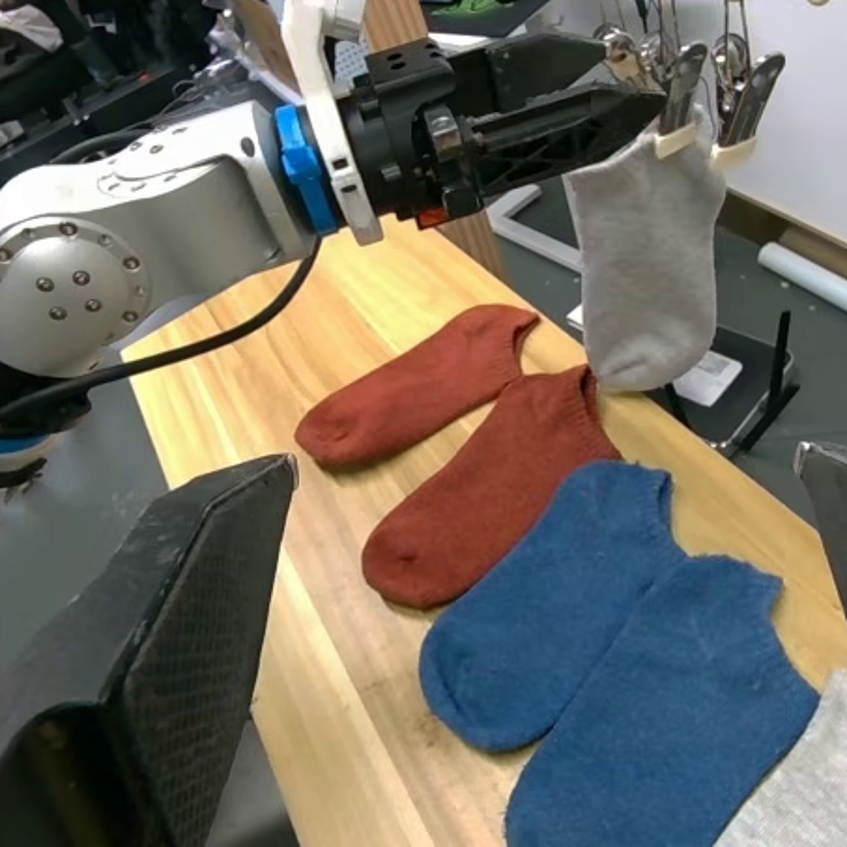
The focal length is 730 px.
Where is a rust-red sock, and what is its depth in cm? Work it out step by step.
Pixel: (416, 386)
Opposite edges: (312, 459), (539, 318)
Apparent size = √((539 − 312)² + (459 − 318)²) = 267 px
True size ≈ 19.1 cm
Depth = focal length × true size ÷ apparent size = 730 × 19.1 ÷ 267 = 52.2 cm
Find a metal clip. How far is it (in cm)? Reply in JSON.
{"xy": [681, 100], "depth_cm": 29.4}
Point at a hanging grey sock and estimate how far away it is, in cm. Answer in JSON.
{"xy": [642, 268], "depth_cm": 39.7}
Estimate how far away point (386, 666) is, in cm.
38.5
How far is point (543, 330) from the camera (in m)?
0.535
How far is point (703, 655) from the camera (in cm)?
33.5
